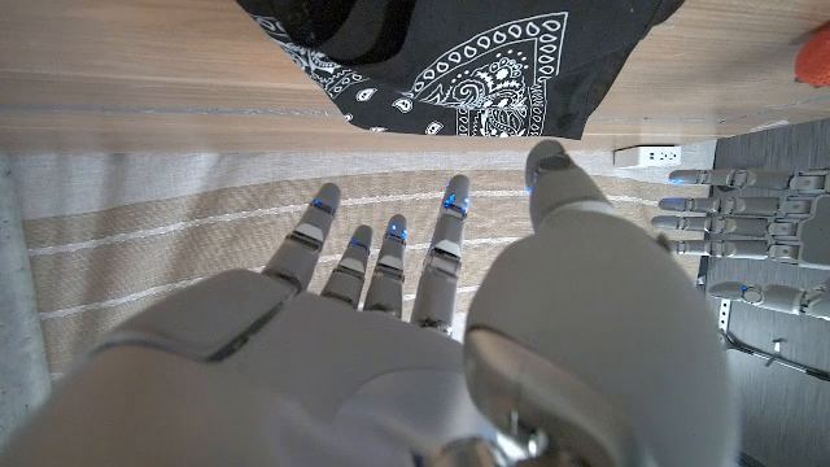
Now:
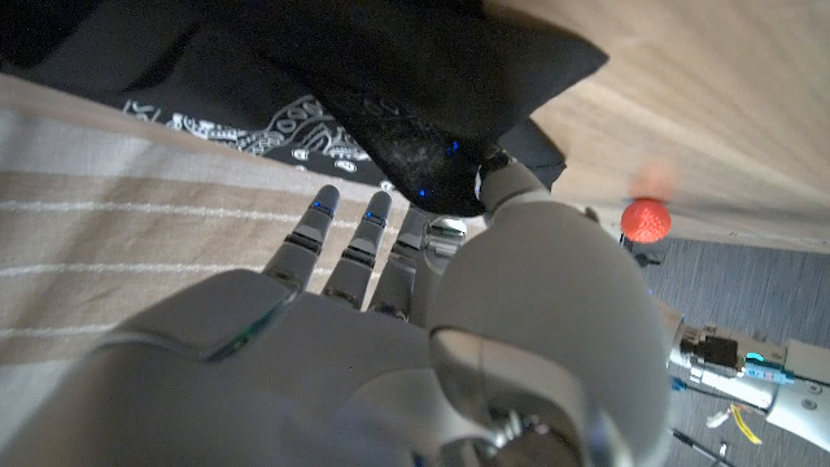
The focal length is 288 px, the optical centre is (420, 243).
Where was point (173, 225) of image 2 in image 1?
[251, 229]
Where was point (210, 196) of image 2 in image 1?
[279, 194]
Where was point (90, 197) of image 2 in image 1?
[179, 217]
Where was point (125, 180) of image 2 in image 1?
[204, 196]
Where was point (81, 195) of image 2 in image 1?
[172, 216]
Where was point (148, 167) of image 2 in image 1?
[221, 179]
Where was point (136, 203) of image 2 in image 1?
[217, 214]
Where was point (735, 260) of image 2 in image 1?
out of view
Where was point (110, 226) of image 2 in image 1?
[201, 241]
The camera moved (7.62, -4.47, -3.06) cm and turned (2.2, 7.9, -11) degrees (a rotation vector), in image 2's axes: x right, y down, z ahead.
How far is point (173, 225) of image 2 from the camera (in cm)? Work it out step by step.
In image 1: (251, 229)
Lens distortion: small
Without the rotation = (251, 229) rotated by (-2.2, -7.9, 11) degrees = (199, 200)
Disparity in x = 199 − 173 = 26 px
Pixels from centre = 199 − 420 = -221 px
Depth = (focal length × move right − pixels from centre × move ahead) ÷ disparity = (288 × 7.62 − (-221) × (-3.06)) ÷ 26 = (2194.56 − 676.26) ÷ 26 = 1518.3 ÷ 26 = 58.4 cm
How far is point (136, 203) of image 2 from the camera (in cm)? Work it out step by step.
In image 1: (217, 214)
Lens distortion: small
Without the rotation = (217, 214) rotated by (-2.2, -7.9, 11) degrees = (162, 176)
Disparity in y = 176 − 203 = -27 px
Pixels from centre = 176 − 243 = -67 px
Depth = (focal length × move down − pixels from centre × move ahead) ÷ disparity = (288 × (-4.47) − (-67) × (-3.06)) ÷ (-27) = (-1287.36 − 205.02) ÷ (-27) = -1492.38 ÷ (-27) = 55.3 cm
